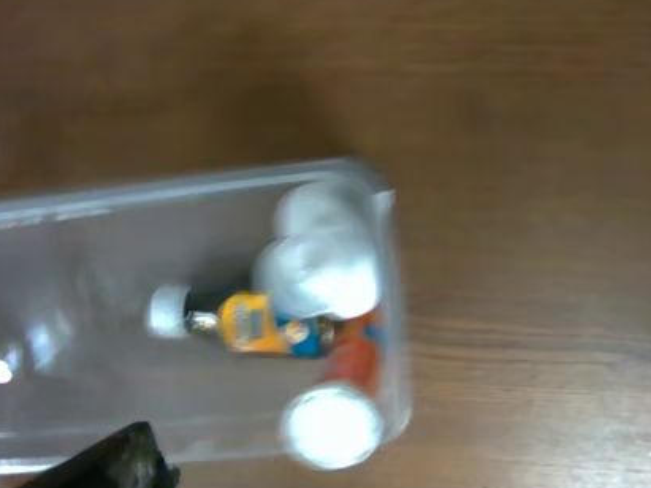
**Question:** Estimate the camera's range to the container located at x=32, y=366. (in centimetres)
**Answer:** 35.9 centimetres

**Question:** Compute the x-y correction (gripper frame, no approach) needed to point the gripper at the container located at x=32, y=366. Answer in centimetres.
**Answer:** left: 25.8 centimetres and down: 14.5 centimetres

